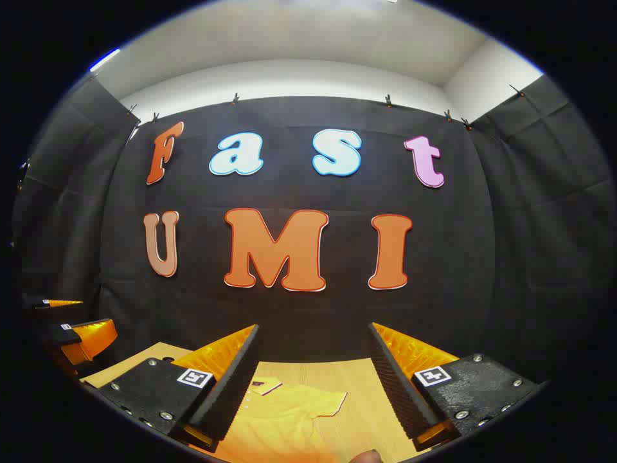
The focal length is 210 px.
Distance from camera: which is greater, point [331, 242] or point [325, 104]?
Answer: point [325, 104]
Distance from camera: which is greater, point [270, 341] or point [411, 175]?
Answer: point [411, 175]
the depth at point [465, 188]? Answer in inches.
Answer: 29.8 inches
depth from camera for point [291, 126]
Answer in inches.
Answer: 31.3 inches
Compute the depth of point [159, 143] in camera coordinates. Answer in inches.
Answer: 28.9 inches
